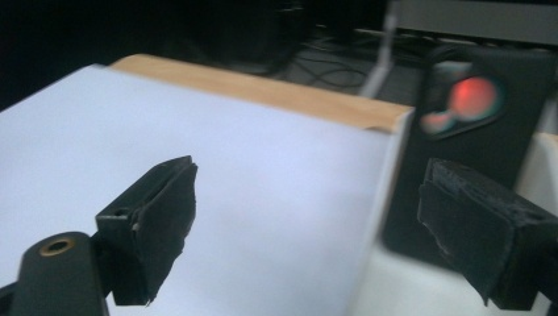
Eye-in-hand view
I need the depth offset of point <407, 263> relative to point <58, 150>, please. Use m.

Approximately -0.141 metres.

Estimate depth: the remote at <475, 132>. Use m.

Approximately 0.198 metres.

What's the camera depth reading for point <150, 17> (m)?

Approximately 1.390 metres.

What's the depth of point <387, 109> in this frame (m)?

Approximately 0.415 metres.

